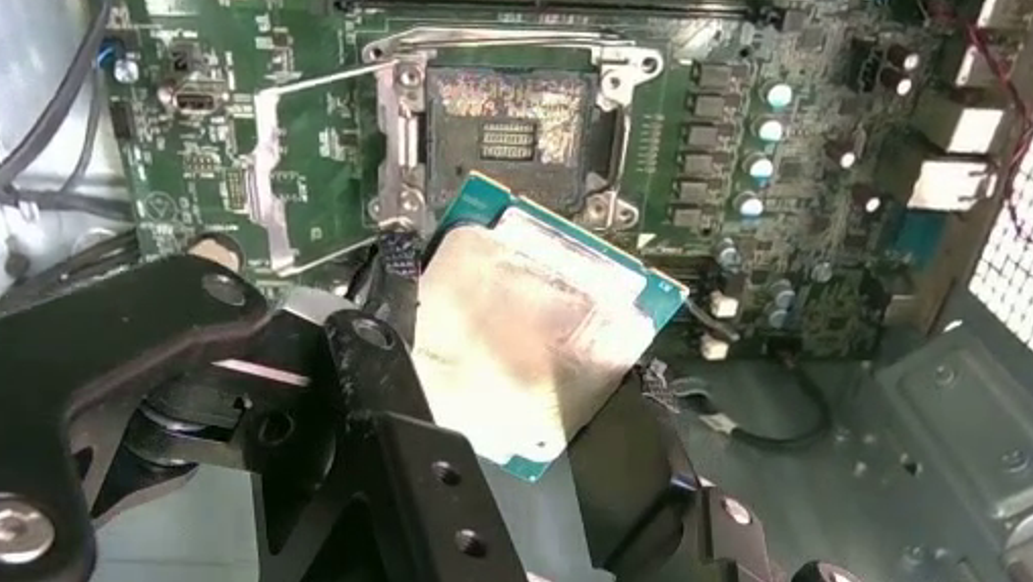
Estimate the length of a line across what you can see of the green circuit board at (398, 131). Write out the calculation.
Actual size ~ 28.1 cm
Opposite edges: (116, 131), (905, 131)
Size in the image = 905 - 116 = 789 px
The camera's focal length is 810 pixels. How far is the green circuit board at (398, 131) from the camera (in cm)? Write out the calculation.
Distance from the camera = focal length * actual size / size in the image = 810 * 28.1 / 789 = 28.8 cm
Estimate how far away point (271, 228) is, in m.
0.255
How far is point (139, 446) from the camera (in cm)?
10.0
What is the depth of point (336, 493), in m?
0.094
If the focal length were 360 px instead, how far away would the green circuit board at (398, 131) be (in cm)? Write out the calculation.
Distance from the camera = focal length * actual size / size in the image = 360 * 28.1 / 789 = 12.8 cm
